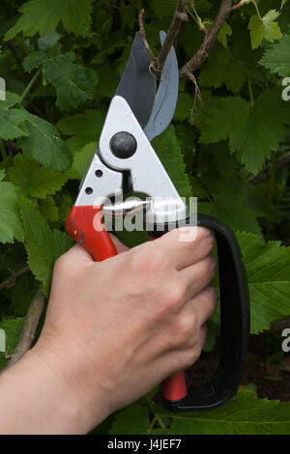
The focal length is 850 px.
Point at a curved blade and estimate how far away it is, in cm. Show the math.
Pixel: (164, 97)
Opposite edges: (153, 138), (165, 33)
Size in pixels = √((165 - 153)² + (138 - 33)²) = 106 px
Real size ≈ 5.8 cm
Depth = focal length · real size / size in pixels = 850 · 5.8 / 106 = 46.5 cm
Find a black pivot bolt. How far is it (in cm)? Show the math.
Pixel: (123, 145)
Opposite edges: (117, 132), (130, 156)
Size in pixels = √((130 - 117)² + (156 - 132)²) = 27 px
Real size ≈ 1.4 cm
Depth = focal length · real size / size in pixels = 850 · 1.4 / 27 = 44.1 cm
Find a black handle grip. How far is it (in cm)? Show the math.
Pixel: (227, 323)
Opposite edges: (216, 406), (231, 232)
Size in pixels = √((231 - 216)² + (406 - 232)²) = 175 px
Real size ≈ 9.6 cm
Depth = focal length · real size / size in pixels = 850 · 9.6 / 175 = 46.6 cm
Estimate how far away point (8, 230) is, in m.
0.448
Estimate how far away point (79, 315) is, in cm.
43.2
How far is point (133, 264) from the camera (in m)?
0.433
